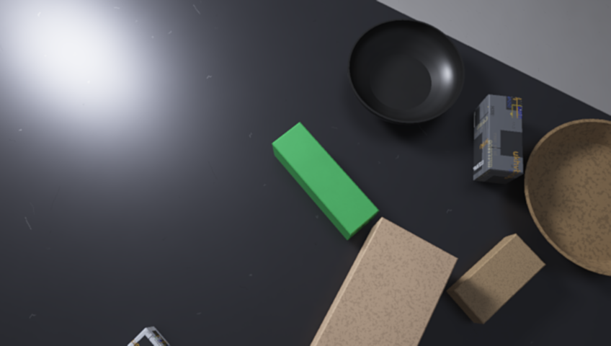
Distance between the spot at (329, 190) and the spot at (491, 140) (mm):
136 millimetres
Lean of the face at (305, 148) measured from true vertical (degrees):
90°
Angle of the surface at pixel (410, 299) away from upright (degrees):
90°
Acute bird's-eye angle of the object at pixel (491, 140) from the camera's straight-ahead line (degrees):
8°
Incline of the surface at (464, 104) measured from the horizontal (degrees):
0°
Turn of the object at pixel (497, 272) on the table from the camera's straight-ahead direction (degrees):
51°
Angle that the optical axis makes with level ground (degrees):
73°
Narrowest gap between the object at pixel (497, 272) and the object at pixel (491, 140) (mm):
45 millimetres
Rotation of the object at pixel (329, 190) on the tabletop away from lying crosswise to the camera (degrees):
50°
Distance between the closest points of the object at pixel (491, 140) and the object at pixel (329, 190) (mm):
92 millimetres
